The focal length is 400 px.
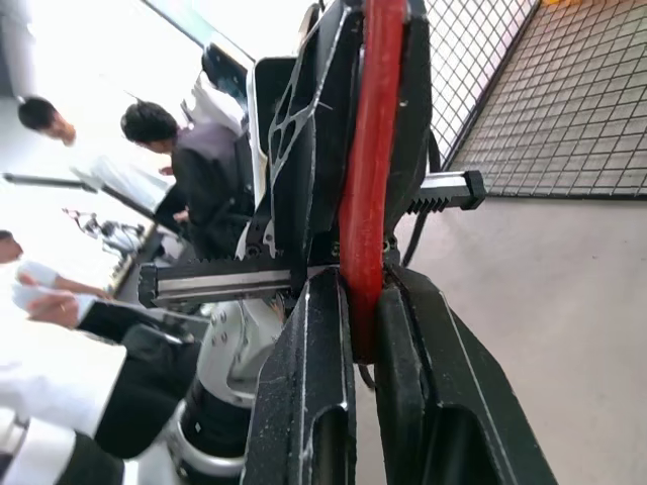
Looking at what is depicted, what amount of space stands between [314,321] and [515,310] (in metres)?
0.207

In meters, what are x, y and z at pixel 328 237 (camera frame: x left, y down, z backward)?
(-0.002, -0.001, -0.099)

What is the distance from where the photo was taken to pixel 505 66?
1.208 feet

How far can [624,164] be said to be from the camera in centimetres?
22.4

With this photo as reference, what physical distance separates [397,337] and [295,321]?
18 mm

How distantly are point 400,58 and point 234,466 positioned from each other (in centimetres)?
23.5

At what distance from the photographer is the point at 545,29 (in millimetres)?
347

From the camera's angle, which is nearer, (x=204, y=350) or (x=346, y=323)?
(x=346, y=323)

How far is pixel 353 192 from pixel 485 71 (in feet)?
1.239

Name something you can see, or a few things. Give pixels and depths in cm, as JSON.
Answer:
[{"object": "handle", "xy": [376, 151], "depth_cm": 7.3}]

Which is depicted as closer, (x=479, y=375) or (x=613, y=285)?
(x=479, y=375)

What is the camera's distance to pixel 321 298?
0.240 ft

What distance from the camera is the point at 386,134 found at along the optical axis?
73 millimetres

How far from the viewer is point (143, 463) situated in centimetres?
24.9

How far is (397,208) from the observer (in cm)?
8.6

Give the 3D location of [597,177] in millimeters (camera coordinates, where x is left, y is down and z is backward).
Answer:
(-165, -38, -234)

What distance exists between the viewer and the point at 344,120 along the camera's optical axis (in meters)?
0.078
